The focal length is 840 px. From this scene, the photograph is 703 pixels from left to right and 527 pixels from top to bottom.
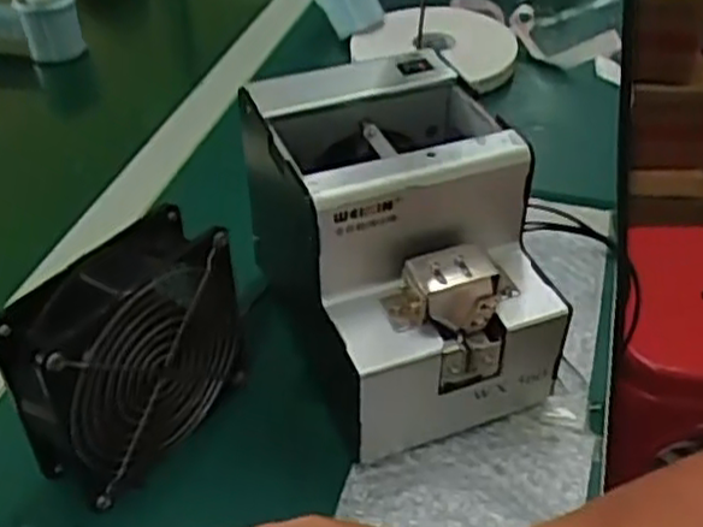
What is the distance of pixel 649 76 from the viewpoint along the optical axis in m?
1.577

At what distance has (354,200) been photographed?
1.379ft

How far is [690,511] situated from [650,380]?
600 mm

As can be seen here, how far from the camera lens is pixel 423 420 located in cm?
47.1

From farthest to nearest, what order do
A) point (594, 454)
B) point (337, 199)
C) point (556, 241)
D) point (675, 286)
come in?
1. point (675, 286)
2. point (556, 241)
3. point (594, 454)
4. point (337, 199)

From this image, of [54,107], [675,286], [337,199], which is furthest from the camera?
[675,286]

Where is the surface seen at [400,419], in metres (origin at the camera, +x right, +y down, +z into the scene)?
(0.027, 0.087, 0.469)

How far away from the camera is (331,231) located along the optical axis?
1.388ft

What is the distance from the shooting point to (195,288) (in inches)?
17.43

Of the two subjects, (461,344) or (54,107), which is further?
(54,107)

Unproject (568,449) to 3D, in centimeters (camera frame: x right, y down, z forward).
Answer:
(12.2, 10.4, 46.9)

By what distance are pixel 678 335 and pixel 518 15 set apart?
56.1 cm

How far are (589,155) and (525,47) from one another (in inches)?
5.47

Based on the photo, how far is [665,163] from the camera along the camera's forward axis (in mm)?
1598

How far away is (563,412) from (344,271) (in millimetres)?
161

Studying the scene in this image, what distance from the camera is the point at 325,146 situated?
0.507 m

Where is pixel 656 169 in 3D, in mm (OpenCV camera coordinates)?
(582, -180, 1589)

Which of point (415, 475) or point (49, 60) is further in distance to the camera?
point (49, 60)

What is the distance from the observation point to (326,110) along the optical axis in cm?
49.6

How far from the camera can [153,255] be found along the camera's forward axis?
45.1 cm

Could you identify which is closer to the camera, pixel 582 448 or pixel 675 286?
pixel 582 448

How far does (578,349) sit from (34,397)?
1.035 ft

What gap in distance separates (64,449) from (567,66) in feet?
1.981
